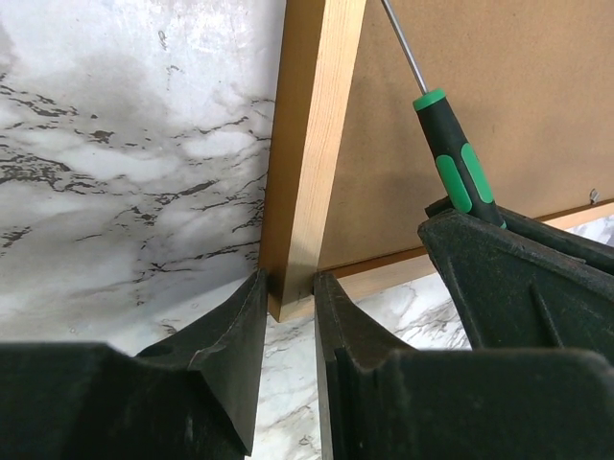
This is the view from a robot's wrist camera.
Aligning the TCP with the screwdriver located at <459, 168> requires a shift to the right.
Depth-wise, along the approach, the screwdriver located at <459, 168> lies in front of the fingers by 0.010 meters.
